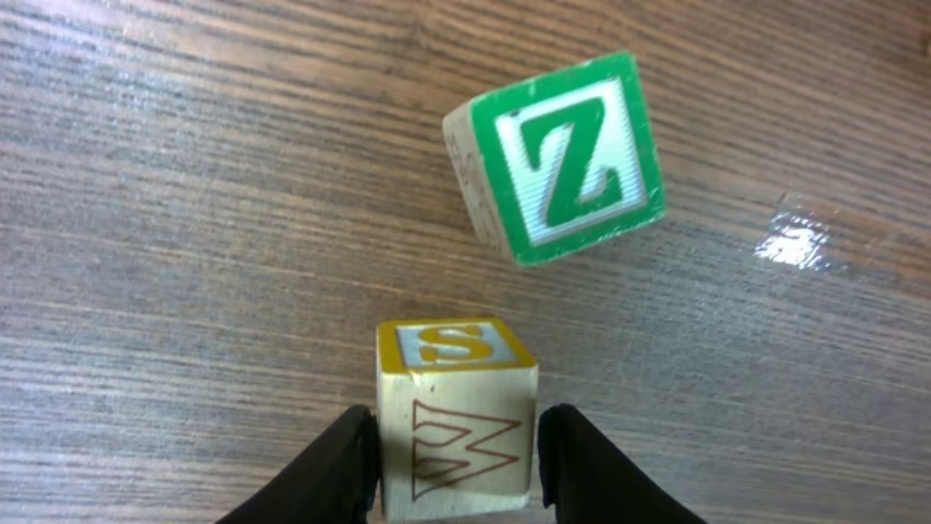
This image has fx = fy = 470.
tool tip to the green-and-white cube, distance please
=> roughly 58 millimeters
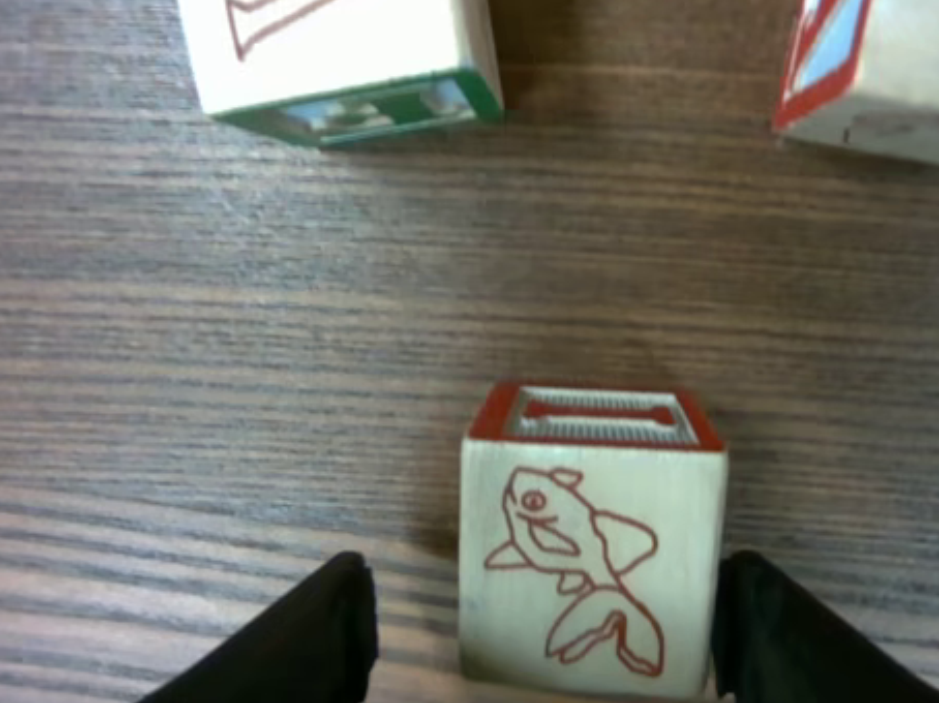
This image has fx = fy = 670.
tool tip to the green-and-white cube at pixel x=338, y=58, distance please
=> roughly 72 millimeters
